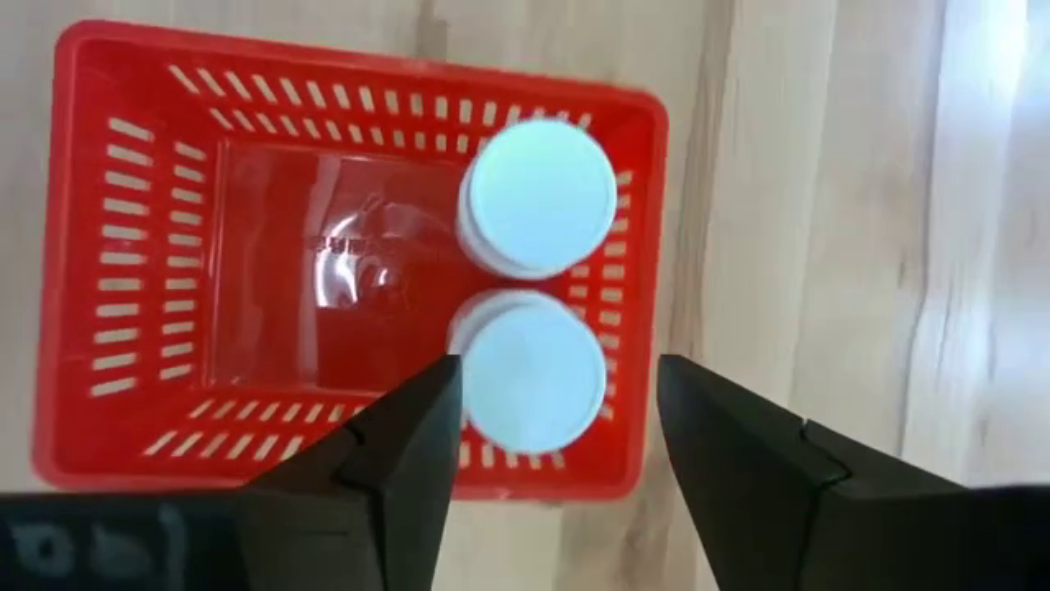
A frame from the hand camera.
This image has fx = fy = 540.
The red basket located at [260, 276] lands on which side, right or left, if the image is flipped top-to-bottom? Answer: left
In normalised coordinates running from -1 at the left edge to +1 at the right edge, is the red basket located at [260, 276]'s horizontal coordinate positive or negative? Answer: negative
